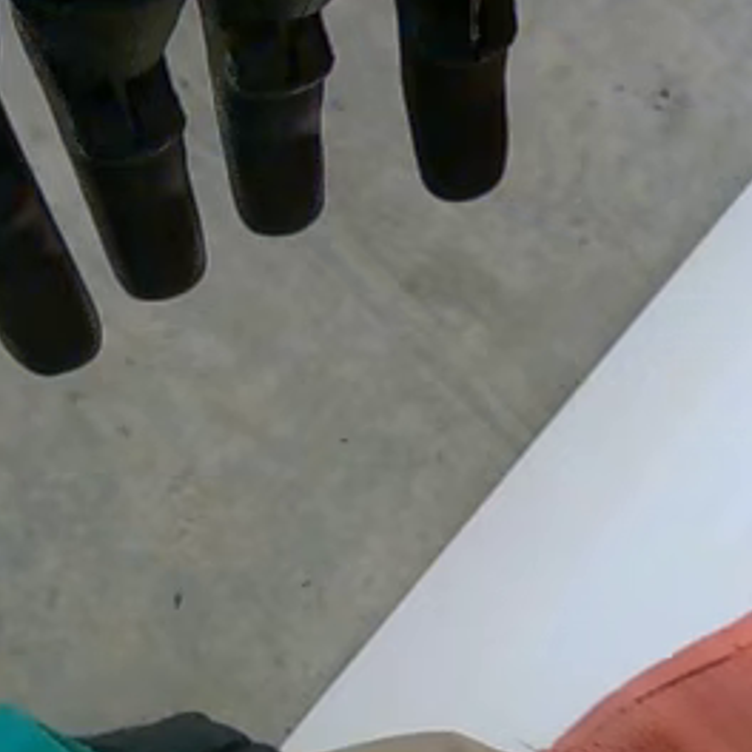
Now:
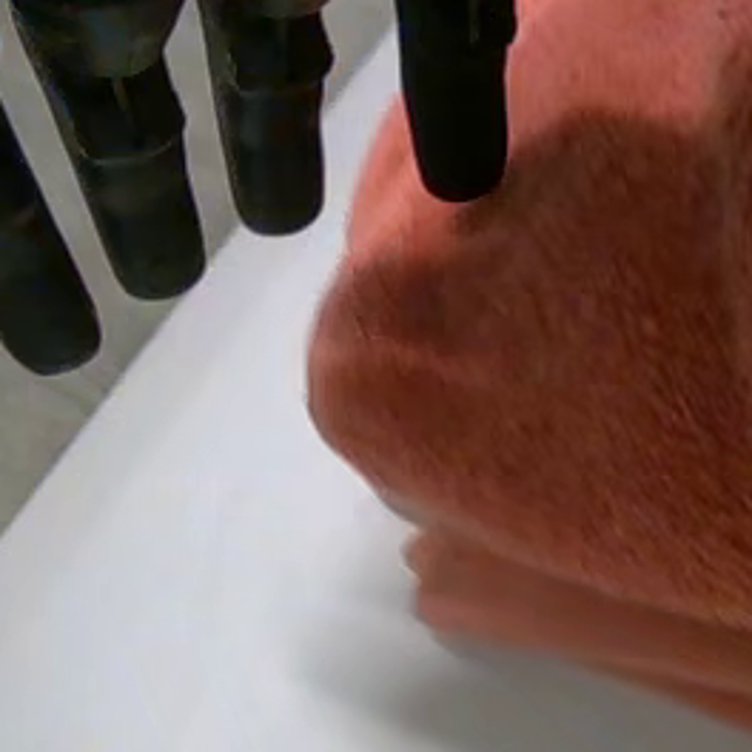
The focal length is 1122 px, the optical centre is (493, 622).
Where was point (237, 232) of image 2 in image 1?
[668, 293]
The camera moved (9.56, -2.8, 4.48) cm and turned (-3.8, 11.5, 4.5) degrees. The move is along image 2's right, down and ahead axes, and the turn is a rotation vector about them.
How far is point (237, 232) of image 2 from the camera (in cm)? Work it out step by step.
In image 1: (668, 293)
Lens distortion: small
Corrected for the turn = (668, 293) rotated by (3.8, -11.5, -4.5) degrees = (413, 210)
Disparity in x = 413 - 237 = 176 px
Pixels from centre = 413 - 493 = -80 px
Depth = (focal length * move right - pixels from centre * move ahead) / disparity = (1122 * 9.56 - (-80) * 4.48) / 176 = (10726.32 - (-358.4)) / 176 = 11084.72 / 176 = 63.0 cm
